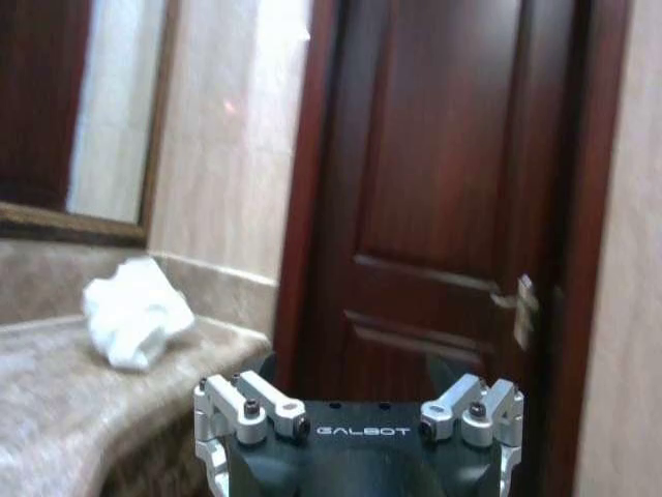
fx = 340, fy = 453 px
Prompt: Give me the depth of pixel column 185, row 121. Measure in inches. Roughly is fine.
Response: 41 inches.

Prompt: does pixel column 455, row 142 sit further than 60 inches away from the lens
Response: No.

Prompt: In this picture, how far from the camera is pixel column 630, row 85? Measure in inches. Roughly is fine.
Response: 34 inches.

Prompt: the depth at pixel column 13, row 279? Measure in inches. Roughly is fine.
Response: 24 inches.

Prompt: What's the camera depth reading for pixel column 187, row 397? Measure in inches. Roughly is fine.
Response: 22 inches.

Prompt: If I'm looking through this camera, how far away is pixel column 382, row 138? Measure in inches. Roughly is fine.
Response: 41 inches.

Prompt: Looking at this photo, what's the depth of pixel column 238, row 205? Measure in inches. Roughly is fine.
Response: 40 inches.

